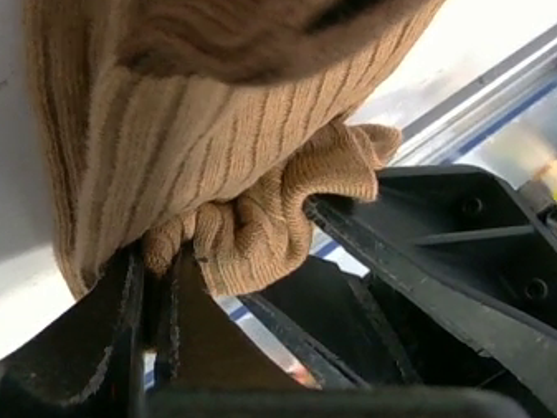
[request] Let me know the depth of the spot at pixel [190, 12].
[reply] roughly 9.2 cm
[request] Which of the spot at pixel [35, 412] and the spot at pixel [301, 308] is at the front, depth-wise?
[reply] the spot at pixel [35, 412]
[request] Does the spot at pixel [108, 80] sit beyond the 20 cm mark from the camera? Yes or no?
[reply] no
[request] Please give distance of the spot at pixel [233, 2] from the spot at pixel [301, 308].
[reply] roughly 10.2 cm
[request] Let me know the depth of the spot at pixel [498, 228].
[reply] roughly 19.3 cm
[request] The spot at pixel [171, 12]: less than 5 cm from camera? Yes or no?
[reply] no
